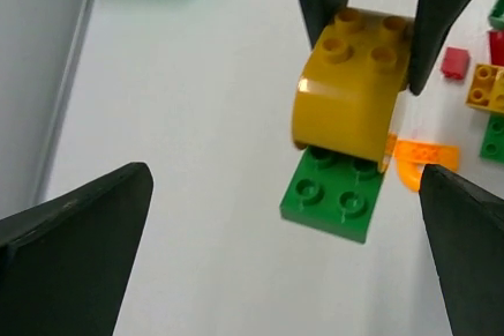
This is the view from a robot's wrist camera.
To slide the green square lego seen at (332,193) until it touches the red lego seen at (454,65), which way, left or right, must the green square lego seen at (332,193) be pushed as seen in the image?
right
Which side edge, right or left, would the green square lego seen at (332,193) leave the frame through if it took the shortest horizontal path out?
right
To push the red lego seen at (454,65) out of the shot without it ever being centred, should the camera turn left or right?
left
